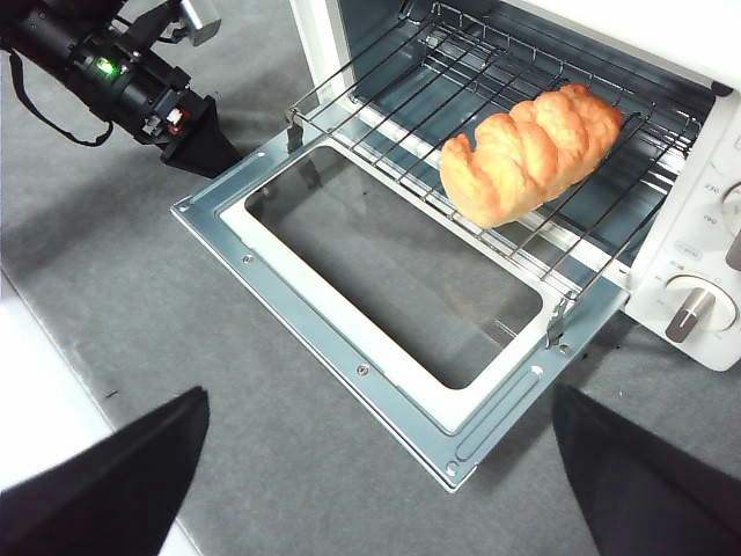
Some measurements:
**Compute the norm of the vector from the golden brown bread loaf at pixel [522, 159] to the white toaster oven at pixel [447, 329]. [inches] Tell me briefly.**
About 5.4 inches.

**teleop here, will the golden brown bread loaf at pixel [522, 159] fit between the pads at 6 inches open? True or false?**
True

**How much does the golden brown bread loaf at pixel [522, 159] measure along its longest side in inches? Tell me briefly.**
Roughly 4.2 inches.

